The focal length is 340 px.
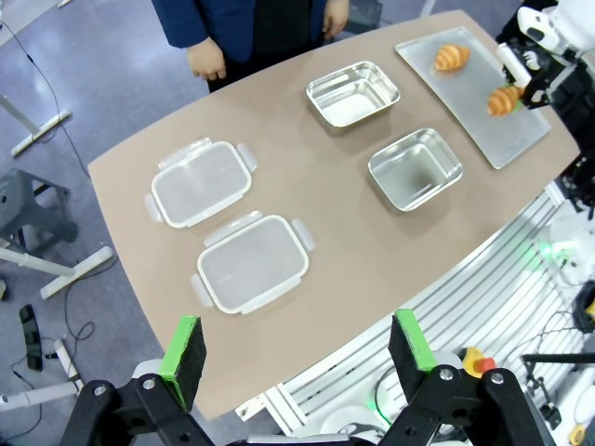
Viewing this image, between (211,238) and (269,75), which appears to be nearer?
(211,238)

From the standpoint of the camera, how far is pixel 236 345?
0.578 m

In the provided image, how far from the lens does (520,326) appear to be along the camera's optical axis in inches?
28.89

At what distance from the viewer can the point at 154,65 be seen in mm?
1813

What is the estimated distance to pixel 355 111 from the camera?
0.715 meters

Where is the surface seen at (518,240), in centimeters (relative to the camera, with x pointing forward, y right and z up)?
(79.7, 61.4, -3.4)

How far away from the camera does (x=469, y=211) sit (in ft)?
2.176

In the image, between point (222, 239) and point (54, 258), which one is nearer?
point (222, 239)

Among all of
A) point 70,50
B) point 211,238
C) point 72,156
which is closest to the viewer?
point 211,238

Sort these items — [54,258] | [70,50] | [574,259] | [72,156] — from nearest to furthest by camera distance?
1. [574,259]
2. [54,258]
3. [72,156]
4. [70,50]

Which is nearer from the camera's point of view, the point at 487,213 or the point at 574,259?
the point at 487,213

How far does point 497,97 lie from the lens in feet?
1.757

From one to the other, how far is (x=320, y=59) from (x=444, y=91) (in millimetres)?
322

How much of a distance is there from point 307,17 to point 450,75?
0.401 meters

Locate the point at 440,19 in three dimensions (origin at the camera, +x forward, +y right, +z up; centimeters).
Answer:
(83.3, 44.0, 64.4)

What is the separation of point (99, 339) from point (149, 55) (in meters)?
1.723

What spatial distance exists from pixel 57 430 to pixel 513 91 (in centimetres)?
229.6

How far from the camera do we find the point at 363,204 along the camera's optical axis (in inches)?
25.83

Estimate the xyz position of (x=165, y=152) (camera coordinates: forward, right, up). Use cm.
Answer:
(66.8, -28.1, 16.0)

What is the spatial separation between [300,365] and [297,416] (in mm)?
200

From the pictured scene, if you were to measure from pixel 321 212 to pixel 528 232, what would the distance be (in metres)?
0.636

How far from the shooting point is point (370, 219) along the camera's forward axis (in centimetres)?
64.8

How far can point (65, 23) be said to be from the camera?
6.399 ft
